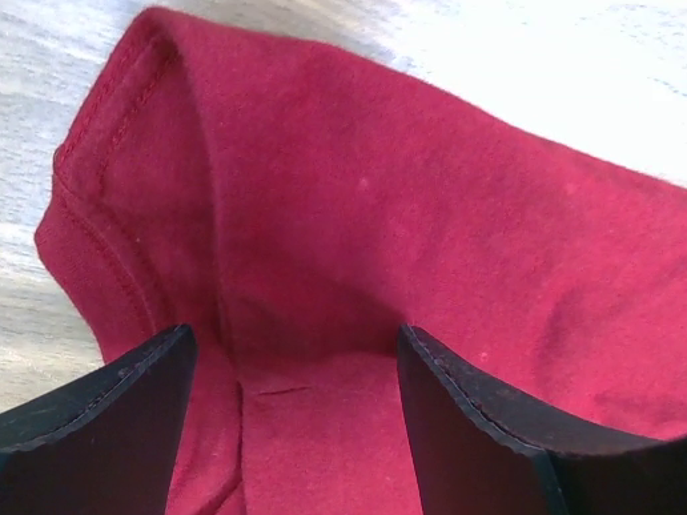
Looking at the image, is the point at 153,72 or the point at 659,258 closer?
the point at 153,72

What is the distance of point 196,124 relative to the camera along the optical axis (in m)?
0.127

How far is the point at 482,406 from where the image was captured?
0.087 metres

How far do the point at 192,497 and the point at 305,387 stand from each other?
2.12 inches

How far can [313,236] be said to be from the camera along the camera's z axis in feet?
0.457

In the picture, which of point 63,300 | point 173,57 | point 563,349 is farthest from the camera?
point 563,349

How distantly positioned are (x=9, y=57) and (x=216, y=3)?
0.164 ft

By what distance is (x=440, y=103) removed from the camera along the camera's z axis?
134mm

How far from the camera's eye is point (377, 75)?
12.8cm

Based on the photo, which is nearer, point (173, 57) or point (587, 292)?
point (173, 57)

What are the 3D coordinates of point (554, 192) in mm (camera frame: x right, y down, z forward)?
(58, -18, 148)

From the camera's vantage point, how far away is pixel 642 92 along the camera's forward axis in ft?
0.491

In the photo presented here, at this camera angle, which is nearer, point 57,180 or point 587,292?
point 57,180

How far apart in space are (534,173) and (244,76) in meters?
0.081

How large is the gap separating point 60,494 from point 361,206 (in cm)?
9.5

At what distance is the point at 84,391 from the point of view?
3.58 inches

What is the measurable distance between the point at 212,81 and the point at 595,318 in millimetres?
132

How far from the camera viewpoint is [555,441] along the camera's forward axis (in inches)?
2.71

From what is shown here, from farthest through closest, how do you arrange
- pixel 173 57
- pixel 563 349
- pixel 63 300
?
pixel 563 349
pixel 63 300
pixel 173 57

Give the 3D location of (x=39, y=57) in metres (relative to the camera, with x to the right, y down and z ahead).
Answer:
(-0.072, -0.047, 0.120)

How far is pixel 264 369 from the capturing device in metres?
0.153

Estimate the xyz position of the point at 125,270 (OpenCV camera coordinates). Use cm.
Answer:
(-5.8, 0.4, 13.6)

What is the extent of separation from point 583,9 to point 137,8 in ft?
0.363
